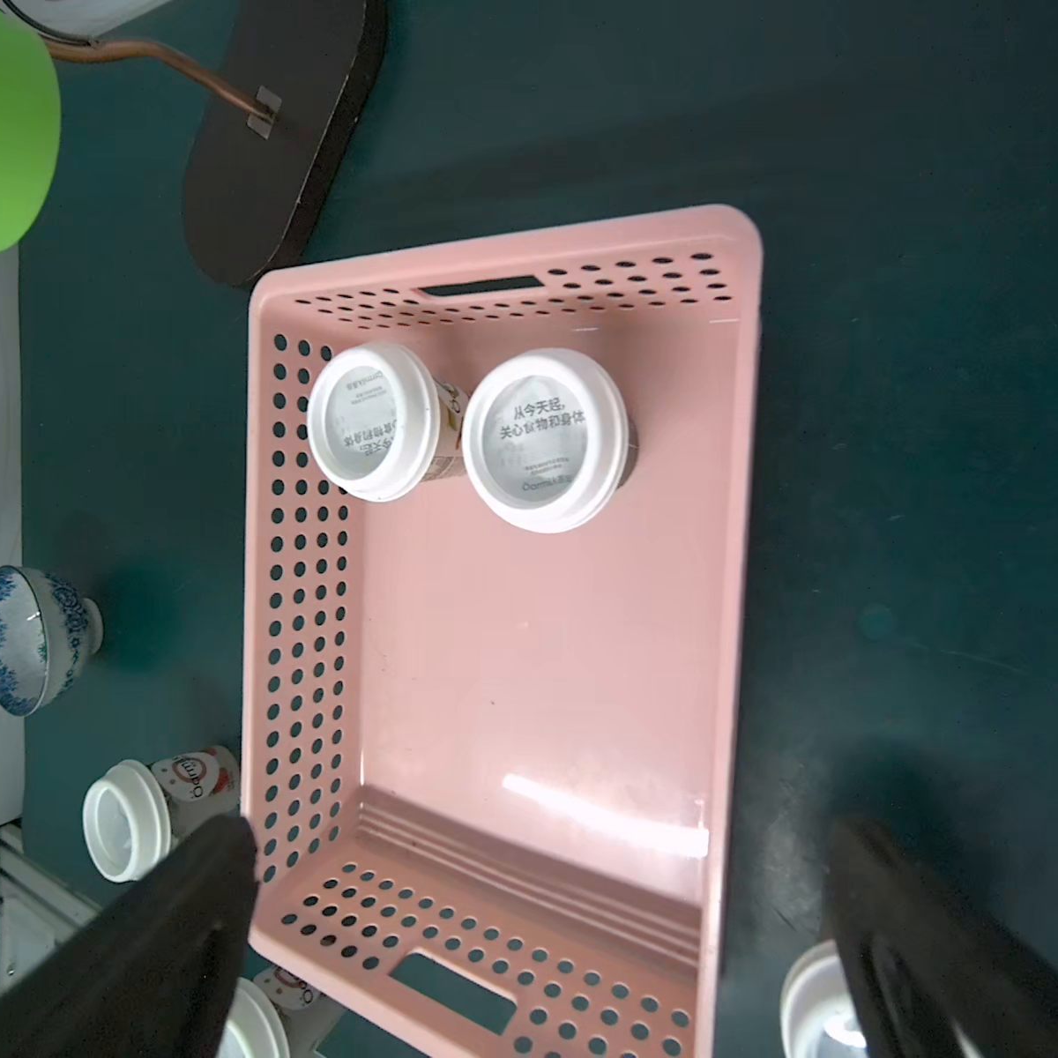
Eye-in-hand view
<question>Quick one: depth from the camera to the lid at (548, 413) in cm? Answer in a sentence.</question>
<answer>From the lens, the lid at (548, 413) is about 24.5 centimetres away.</answer>
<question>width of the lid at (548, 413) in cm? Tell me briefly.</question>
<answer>In reality, the lid at (548, 413) is 6.9 centimetres wide.</answer>
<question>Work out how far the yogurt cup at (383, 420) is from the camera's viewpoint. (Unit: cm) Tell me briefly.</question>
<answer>The depth of the yogurt cup at (383, 420) is 28.4 centimetres.</answer>
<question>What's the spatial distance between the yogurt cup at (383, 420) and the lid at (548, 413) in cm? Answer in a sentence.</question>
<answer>Measured in 3D, the distance from the yogurt cup at (383, 420) to the lid at (548, 413) is 8.7 centimetres.</answer>
